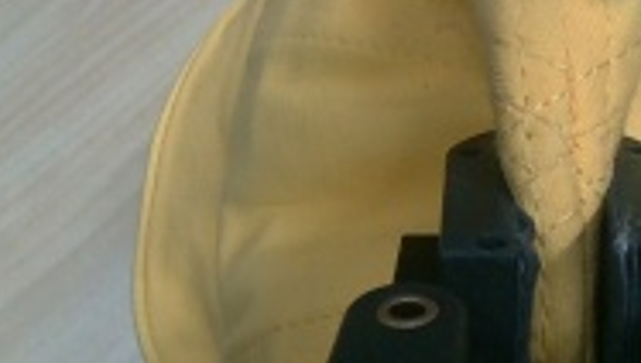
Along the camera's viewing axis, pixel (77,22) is 39 cm out.
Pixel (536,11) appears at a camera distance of 9 cm.
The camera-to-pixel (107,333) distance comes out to 33 cm.
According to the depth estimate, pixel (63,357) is 33 cm from the camera.
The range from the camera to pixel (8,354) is 34 cm.
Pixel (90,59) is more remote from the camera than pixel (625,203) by 29 cm.
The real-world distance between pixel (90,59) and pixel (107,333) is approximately 13 cm.
